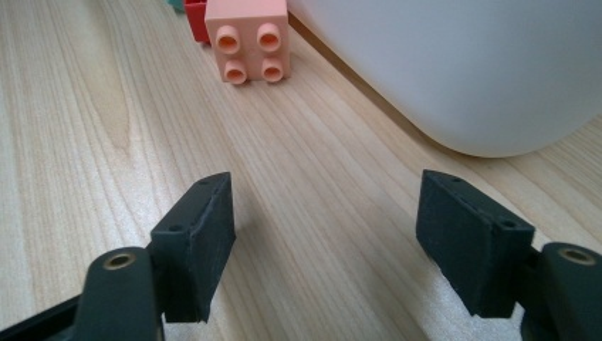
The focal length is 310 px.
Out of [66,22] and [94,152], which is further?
[66,22]

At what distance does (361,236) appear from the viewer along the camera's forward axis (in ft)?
0.35

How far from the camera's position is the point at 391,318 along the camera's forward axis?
0.304 ft

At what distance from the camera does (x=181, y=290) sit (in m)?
0.06

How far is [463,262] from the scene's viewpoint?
69 mm

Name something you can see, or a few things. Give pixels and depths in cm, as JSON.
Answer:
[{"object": "counter", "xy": [85, 107], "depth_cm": 13.6}]

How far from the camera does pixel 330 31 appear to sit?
0.13 metres

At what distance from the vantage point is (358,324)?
9.2 cm

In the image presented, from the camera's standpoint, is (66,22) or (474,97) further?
(66,22)

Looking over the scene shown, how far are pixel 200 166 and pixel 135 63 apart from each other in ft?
0.24

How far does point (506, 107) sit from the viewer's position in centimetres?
9.0

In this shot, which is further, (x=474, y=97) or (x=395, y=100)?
(x=395, y=100)

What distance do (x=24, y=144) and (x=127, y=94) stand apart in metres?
0.04

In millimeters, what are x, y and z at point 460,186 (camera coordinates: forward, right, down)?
(77, 40, 4)

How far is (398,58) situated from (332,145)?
0.04m

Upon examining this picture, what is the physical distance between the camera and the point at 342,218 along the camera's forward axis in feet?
0.36

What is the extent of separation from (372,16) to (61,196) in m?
0.13

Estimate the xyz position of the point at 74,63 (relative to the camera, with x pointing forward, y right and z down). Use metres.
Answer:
(0.150, -0.111, -0.052)
